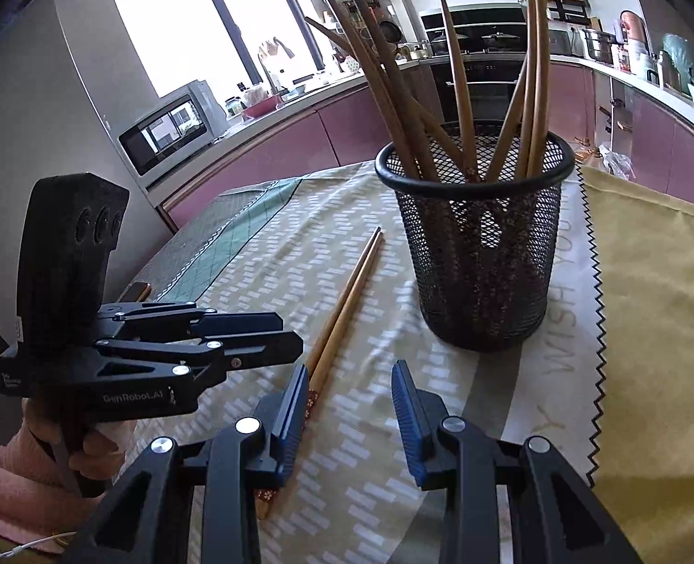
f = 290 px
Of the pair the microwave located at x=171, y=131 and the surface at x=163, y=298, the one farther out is the microwave located at x=171, y=131.
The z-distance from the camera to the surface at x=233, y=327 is 17.4 centimeters.
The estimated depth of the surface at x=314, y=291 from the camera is 22.8 centimeters.
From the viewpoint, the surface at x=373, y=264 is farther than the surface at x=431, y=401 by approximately 13.4 centimeters.
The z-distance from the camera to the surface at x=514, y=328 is 13.1 centimeters.
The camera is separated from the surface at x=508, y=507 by 8.0 centimeters.
